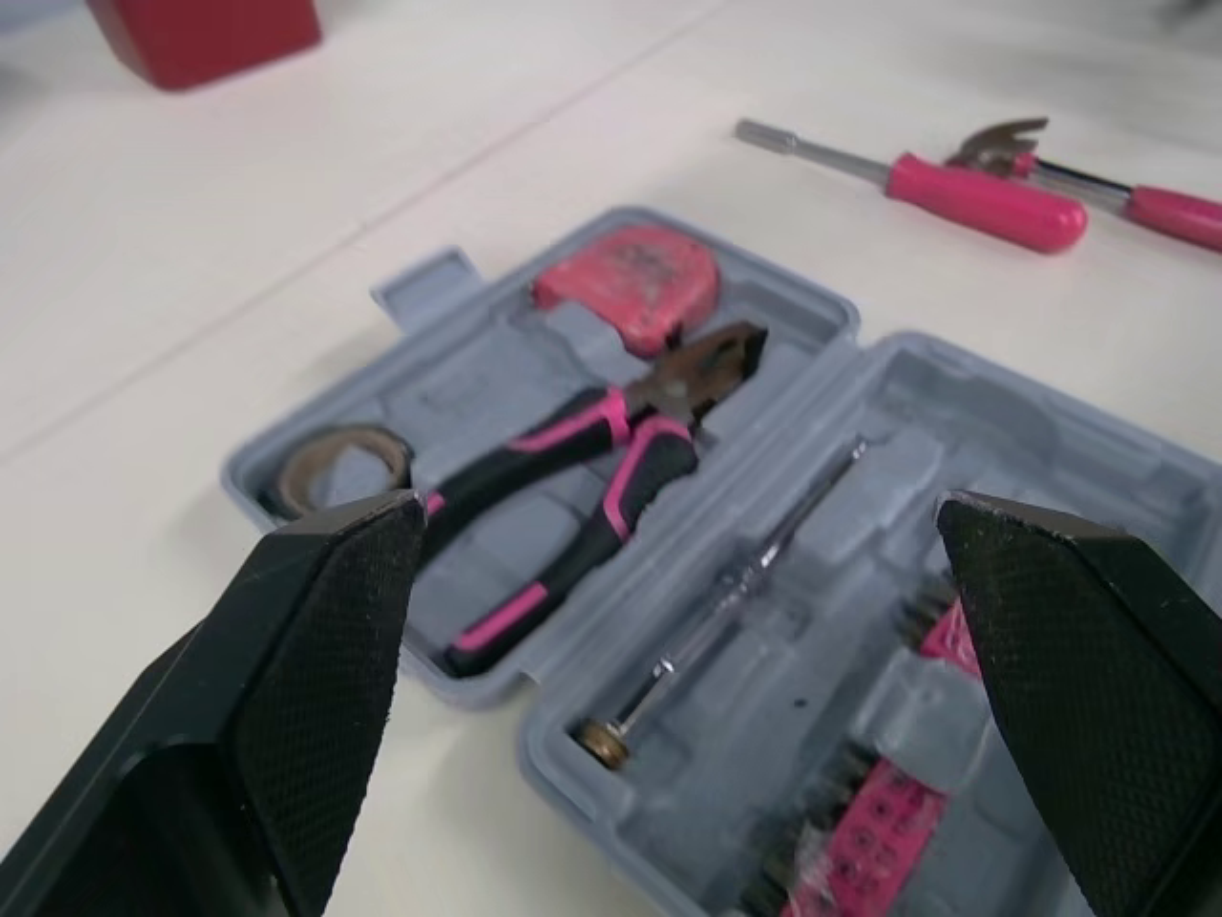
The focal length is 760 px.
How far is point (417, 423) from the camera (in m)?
0.26
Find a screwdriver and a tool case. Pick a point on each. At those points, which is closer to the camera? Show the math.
Screwdriver: pixel (1033, 218), depth ≈ 32.1 cm
Tool case: pixel (812, 677), depth ≈ 19.3 cm
Depths: 19.3 < 32.1
Answer: tool case
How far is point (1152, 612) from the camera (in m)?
0.06
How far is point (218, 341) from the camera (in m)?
0.30
